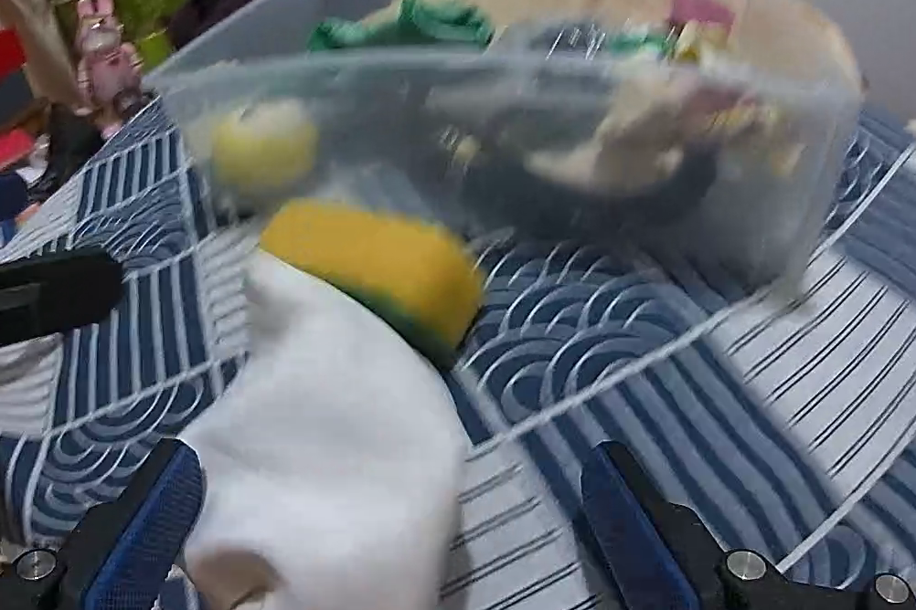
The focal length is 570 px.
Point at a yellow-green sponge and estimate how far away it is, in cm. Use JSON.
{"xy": [379, 258], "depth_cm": 14.6}
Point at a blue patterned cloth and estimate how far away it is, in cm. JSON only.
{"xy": [864, 359], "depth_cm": 12.8}
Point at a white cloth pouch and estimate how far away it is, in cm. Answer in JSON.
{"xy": [334, 478], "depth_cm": 10.1}
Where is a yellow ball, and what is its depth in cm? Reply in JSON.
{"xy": [262, 146], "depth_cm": 19.9}
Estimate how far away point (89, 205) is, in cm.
29.1
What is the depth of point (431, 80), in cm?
15.3
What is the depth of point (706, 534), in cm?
7.5
